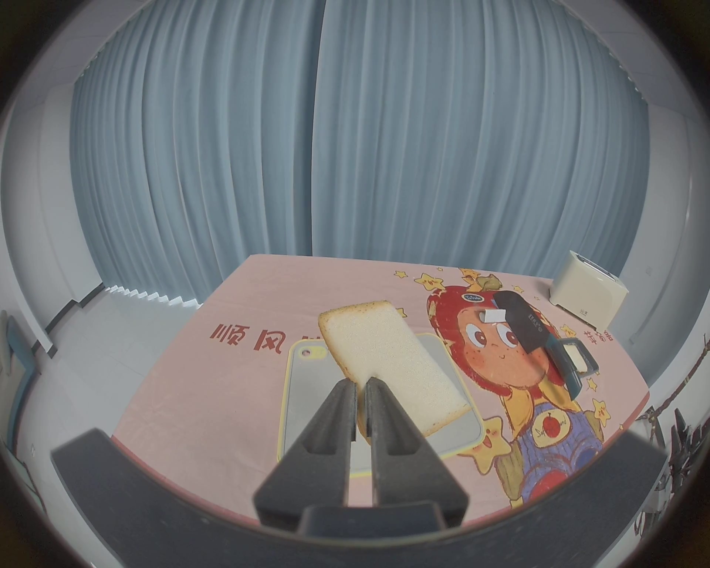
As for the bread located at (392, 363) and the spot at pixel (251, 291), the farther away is the spot at pixel (251, 291).
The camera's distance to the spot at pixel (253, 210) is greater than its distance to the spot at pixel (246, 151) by 184 millimeters.
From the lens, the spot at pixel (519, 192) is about 849 millimeters away.
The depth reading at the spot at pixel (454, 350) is 304 millimeters.
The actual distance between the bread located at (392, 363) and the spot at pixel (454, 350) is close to 277 millimeters.
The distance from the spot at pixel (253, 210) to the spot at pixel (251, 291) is 788 millimeters.
